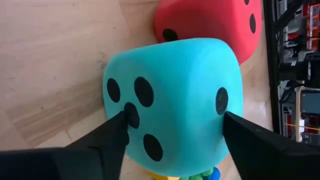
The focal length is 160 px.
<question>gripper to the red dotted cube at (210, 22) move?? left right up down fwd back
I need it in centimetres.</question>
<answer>3.1cm to the right, 6.1cm up, 5.0cm forward</answer>
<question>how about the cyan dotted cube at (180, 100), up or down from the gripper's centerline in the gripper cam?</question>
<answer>Up</answer>
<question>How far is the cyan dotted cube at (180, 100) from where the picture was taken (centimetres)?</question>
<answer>7.9cm</answer>
